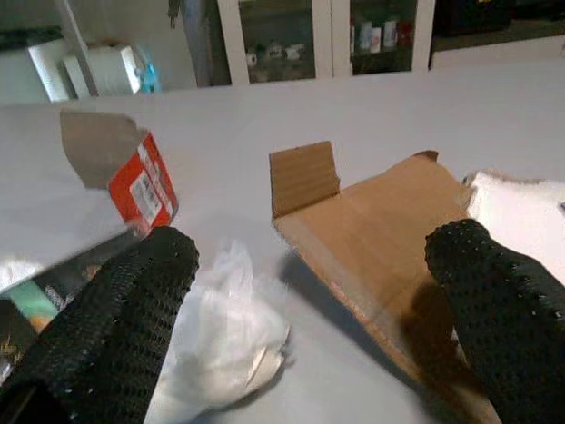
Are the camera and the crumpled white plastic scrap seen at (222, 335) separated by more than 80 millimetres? Yes
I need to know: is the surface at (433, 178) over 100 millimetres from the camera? Yes
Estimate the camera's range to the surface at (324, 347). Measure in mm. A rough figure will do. It's 150 millimetres away.
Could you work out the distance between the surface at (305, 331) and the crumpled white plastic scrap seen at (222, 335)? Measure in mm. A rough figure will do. roughly 46 millimetres
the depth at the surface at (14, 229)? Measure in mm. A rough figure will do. About 255 millimetres.
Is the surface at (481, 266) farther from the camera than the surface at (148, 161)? No
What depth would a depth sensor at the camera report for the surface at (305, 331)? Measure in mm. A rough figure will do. About 158 millimetres.
